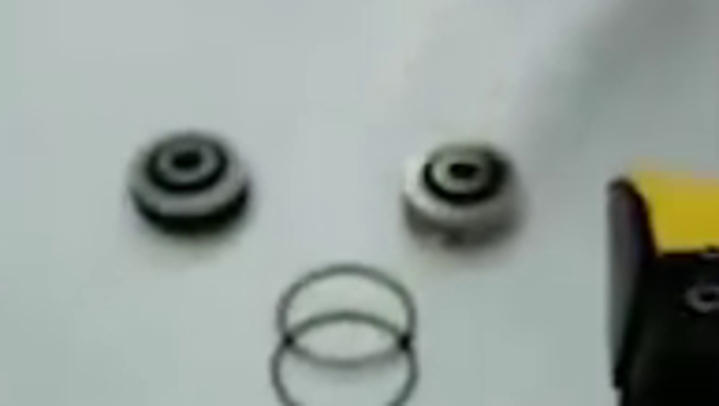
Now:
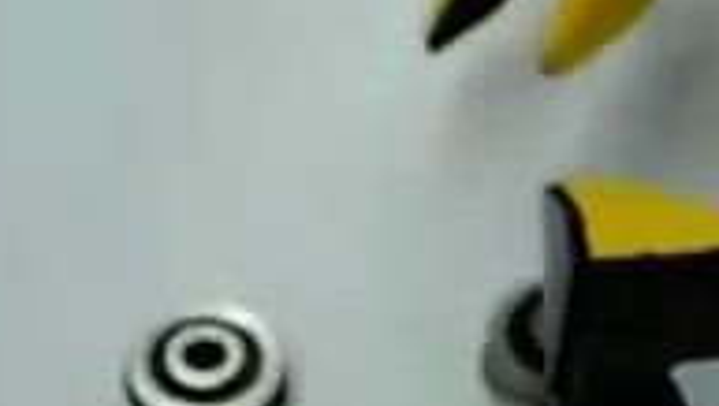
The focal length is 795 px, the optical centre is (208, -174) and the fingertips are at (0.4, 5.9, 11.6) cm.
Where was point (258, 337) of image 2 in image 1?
[228, 150]
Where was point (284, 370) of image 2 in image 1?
[246, 175]
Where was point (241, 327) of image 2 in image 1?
[215, 143]
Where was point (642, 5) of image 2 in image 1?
out of view
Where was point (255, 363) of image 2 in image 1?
[224, 168]
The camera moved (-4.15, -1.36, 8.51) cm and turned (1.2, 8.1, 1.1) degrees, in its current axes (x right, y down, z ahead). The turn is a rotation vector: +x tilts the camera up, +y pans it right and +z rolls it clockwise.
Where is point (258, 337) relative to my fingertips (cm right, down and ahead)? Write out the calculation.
Match in image 1: (228, 150)
Lens distortion: too large to triangulate
Estimated depth ≈ 18.2 cm
Right of the camera ≈ 1.4 cm
Down from the camera ≈ 13.8 cm
From the fingertips = (right, down, depth) - fingertips = (1.4, 13.8, 18.2) - (0.4, 5.9, 11.6) = (1.0, 7.9, 6.6) cm
Between the fingers? no
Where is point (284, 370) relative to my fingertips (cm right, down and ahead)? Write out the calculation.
Match in image 1: (246, 175)
Lens distortion: too large to triangulate
Estimated depth ≈ 17.6 cm
Right of the camera ≈ 2.1 cm
Down from the camera ≈ 14.6 cm
From the fingertips = (right, down, depth) - fingertips = (2.1, 14.6, 17.6) - (0.4, 5.9, 11.6) = (1.7, 8.7, 6.0) cm
Between the fingers? no
